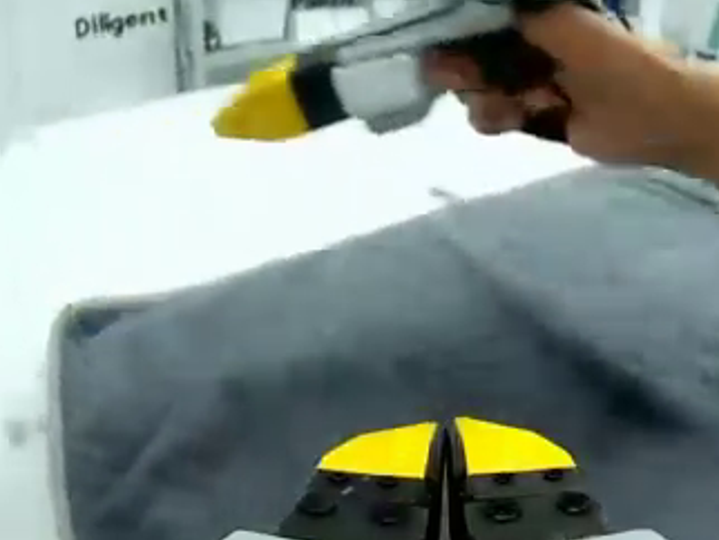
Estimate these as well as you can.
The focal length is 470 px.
I'd like to know the distance between the grey towel at [452, 326] and the spot at pixel [141, 358]. I need it in centimeters. Roughly 18.8 cm
How far back from the grey towel at [452, 326] is the spot at pixel [248, 184] along the optical axis? I need it in centimeters. Roughly 20.1 cm
What's the range from the camera to the white table at [139, 215]? I need it in centimeters. Roughly 42.9 cm
Pick the nearer of the spot at pixel [599, 179] and the spot at pixel [141, 358]. The spot at pixel [141, 358]
What's the camera's distance to the spot at pixel [461, 262]? I need it in centimeters. Roughly 34.0 cm
In this picture, how far from the camera is the spot at pixel [648, 63]? I need it in centimeters. Roughly 15.6 cm
please estimate depth for the spot at pixel [59, 159]
I need it in centimeters. Roughly 59.7 cm
More than 100 cm between the camera and the spot at pixel [119, 72]? Yes
